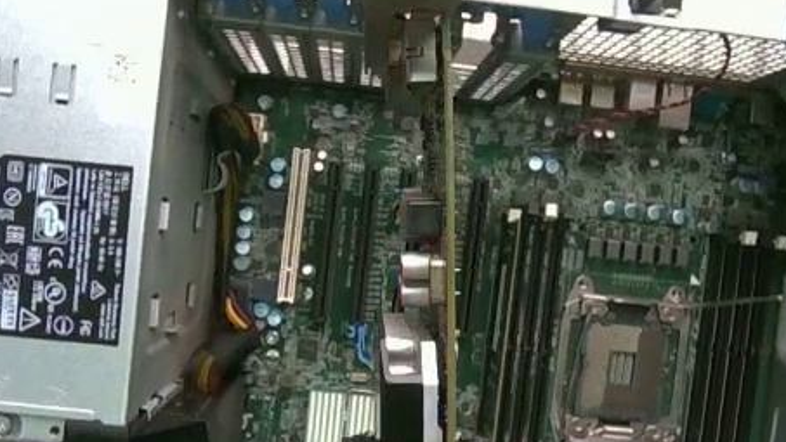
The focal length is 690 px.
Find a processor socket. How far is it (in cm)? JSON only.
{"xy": [623, 363], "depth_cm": 40.0}
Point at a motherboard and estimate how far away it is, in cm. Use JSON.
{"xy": [623, 219], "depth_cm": 39.7}
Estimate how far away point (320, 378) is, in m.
0.394
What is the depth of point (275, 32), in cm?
29.2
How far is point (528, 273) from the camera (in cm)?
39.4
